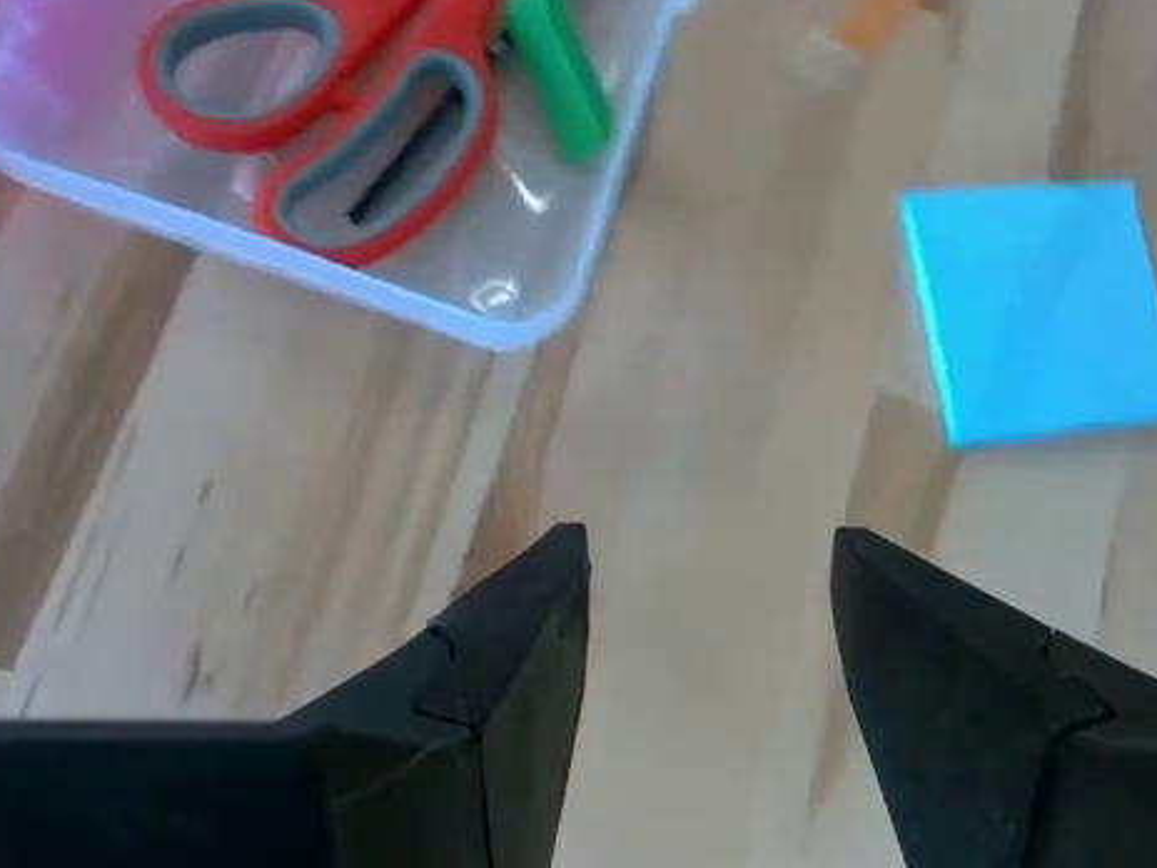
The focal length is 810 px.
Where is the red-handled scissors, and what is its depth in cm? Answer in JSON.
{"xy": [410, 18], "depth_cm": 20.5}
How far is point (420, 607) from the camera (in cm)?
19.2
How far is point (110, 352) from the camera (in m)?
0.19
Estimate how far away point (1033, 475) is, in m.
0.23
